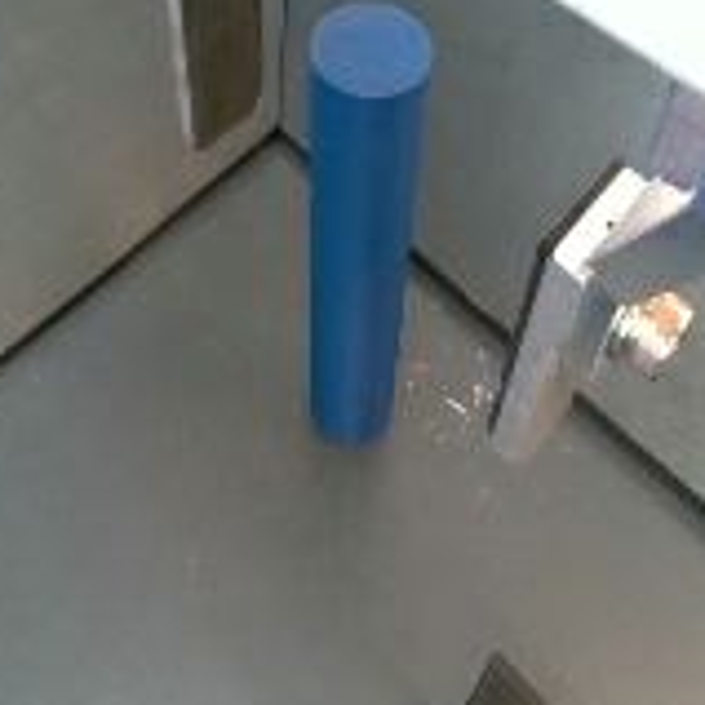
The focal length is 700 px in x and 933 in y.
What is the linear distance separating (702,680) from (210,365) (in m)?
0.247

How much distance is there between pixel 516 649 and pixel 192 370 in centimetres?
18.4

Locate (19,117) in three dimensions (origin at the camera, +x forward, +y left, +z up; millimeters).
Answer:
(343, 168, 89)

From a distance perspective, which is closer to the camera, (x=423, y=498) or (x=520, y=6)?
(x=423, y=498)

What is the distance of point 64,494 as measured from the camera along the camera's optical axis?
1.035ft

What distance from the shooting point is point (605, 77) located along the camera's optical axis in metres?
0.344

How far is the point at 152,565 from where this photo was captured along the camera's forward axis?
0.987 feet

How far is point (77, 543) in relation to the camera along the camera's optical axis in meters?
0.304

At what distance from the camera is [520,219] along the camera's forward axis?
0.358 meters

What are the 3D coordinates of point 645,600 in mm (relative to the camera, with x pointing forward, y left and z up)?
(305, -127, -81)

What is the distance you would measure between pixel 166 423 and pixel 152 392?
0.054 feet

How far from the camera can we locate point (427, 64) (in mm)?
228

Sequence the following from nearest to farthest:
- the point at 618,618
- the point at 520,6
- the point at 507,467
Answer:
the point at 618,618 < the point at 507,467 < the point at 520,6

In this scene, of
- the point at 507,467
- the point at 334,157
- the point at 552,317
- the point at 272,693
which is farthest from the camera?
the point at 507,467

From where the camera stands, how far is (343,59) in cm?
22.5

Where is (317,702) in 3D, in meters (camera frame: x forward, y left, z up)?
(0.277, 0.014, -0.107)

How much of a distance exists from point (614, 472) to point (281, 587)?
16.3 centimetres

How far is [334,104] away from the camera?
0.729 ft

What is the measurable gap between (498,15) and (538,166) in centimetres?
6.3

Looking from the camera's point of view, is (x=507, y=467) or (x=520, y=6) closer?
(x=507, y=467)

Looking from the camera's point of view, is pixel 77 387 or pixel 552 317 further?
pixel 77 387

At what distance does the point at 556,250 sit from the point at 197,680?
22.3 cm

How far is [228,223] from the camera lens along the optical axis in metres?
0.404
